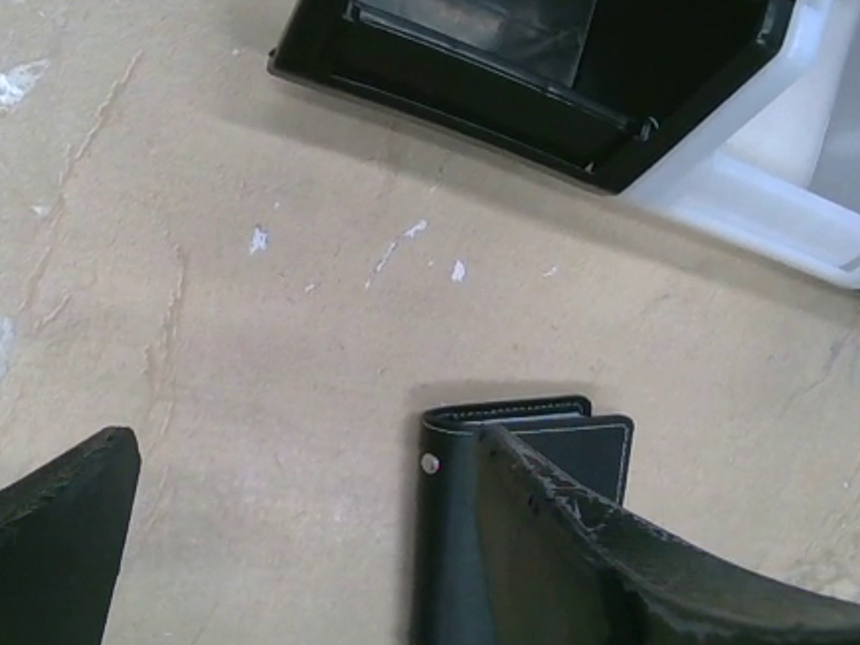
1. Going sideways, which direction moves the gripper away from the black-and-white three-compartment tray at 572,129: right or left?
Left
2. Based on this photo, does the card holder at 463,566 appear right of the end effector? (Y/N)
Y
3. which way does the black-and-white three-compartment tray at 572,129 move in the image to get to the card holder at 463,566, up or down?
Down
